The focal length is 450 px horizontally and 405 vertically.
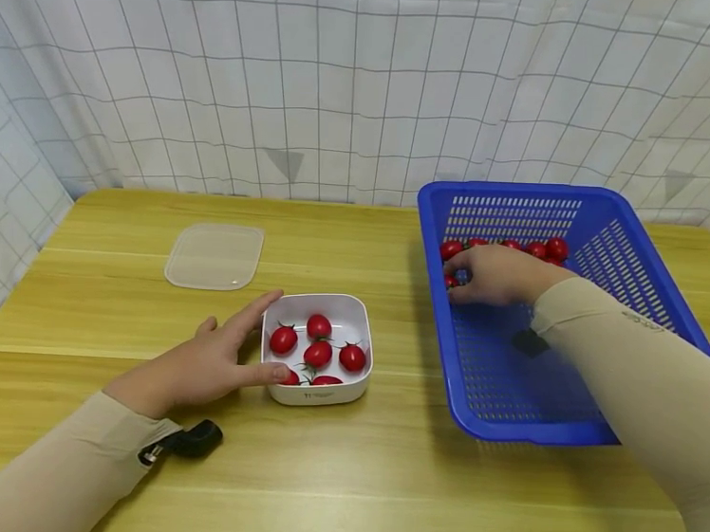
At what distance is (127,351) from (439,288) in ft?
1.120

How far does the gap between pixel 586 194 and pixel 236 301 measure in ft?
1.556

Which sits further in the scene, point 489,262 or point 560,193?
point 560,193

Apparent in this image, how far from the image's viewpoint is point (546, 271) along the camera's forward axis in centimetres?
47.5

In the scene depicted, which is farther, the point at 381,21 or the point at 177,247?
the point at 177,247

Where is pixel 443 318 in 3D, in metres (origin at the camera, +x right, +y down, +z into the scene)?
(0.086, 0.056, 0.439)

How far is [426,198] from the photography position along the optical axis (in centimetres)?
55.5

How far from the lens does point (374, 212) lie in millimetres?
707

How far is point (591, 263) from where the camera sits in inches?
23.38

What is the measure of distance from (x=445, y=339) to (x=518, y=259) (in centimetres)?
14.2

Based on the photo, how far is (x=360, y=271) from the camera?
0.617 metres

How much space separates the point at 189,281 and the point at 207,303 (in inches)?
1.82

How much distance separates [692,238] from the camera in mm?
713

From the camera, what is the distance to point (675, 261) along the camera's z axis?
65.5 centimetres

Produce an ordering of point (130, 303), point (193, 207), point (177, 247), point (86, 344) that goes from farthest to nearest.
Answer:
point (193, 207) > point (177, 247) > point (130, 303) > point (86, 344)

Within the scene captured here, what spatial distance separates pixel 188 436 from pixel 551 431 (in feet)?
1.055

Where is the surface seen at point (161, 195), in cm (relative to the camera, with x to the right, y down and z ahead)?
(-29.4, -11.7, 70.0)

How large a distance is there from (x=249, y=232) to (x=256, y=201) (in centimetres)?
8.8

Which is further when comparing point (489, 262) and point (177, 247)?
point (177, 247)

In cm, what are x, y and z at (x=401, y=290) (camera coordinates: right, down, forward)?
(6.2, 3.7, 59.9)

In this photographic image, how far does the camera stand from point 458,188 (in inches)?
23.14

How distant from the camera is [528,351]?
49.4cm

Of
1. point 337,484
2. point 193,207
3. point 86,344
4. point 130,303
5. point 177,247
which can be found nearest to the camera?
point 337,484
